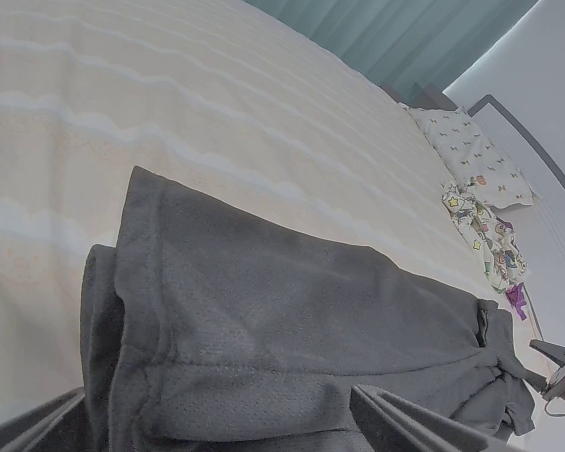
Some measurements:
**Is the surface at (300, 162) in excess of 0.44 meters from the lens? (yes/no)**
no

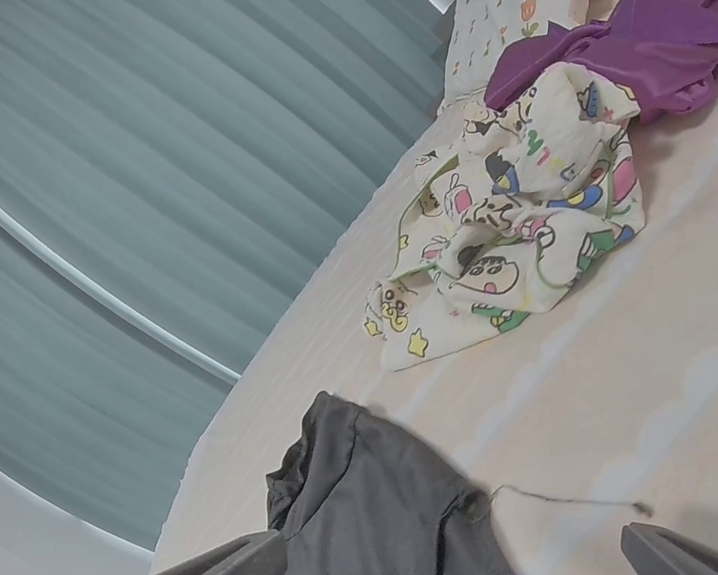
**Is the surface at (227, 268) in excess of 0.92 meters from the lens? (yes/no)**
yes

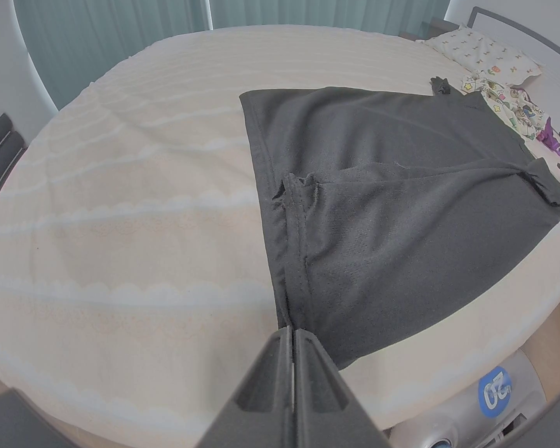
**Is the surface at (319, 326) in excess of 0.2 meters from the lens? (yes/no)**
no

